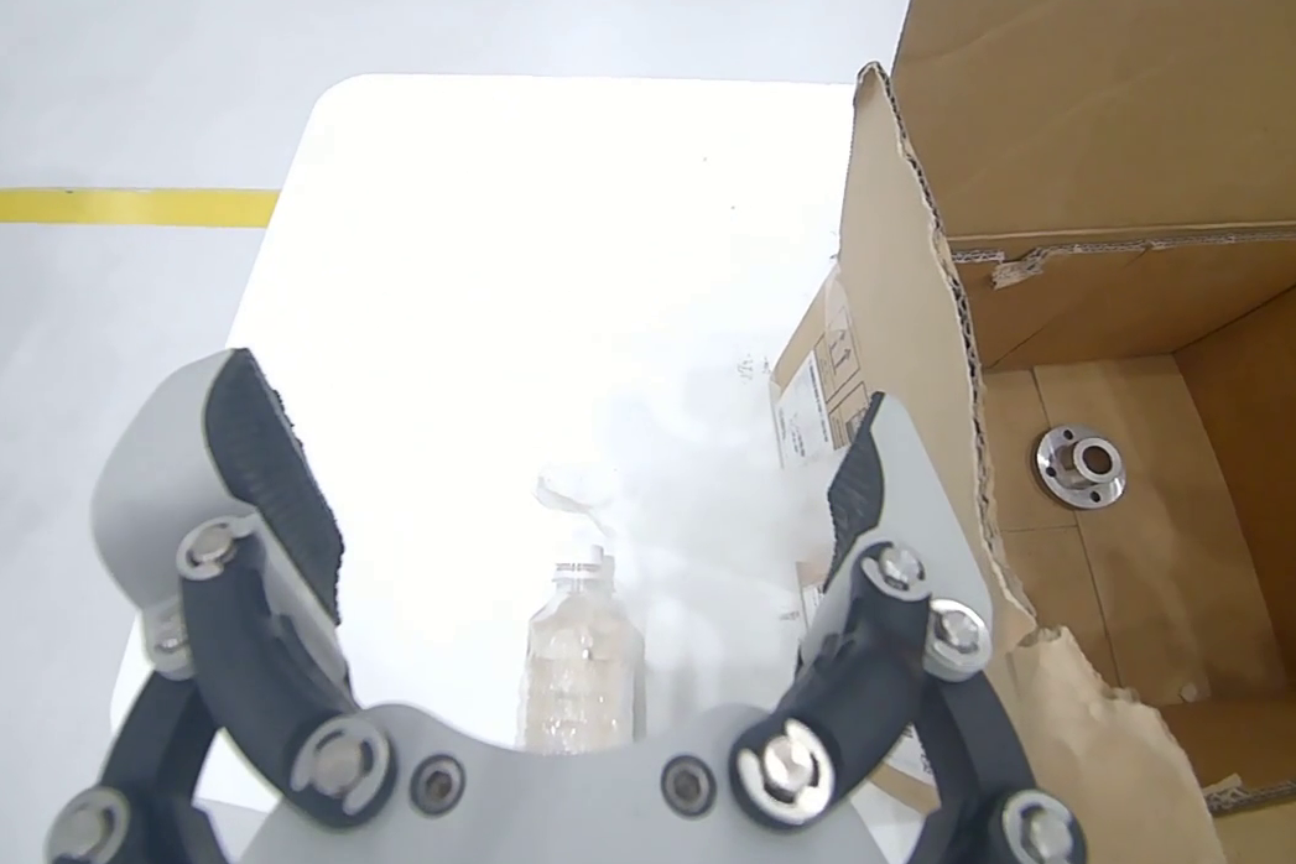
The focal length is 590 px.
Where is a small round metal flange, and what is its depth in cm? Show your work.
Location: (1080, 466)
Endpoints: (1034, 467), (1124, 467)
Span in the image = 1124 − 1034 = 90 px
Physical span ≈ 5.5 cm
Distance from the camera = focal length × physical span ÷ span in the image = 590 × 5.5 ÷ 90 = 36.1 cm
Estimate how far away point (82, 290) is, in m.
1.217
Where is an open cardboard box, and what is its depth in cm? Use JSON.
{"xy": [1136, 93], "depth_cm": 21.8}
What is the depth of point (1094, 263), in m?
0.286
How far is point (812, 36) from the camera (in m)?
1.388
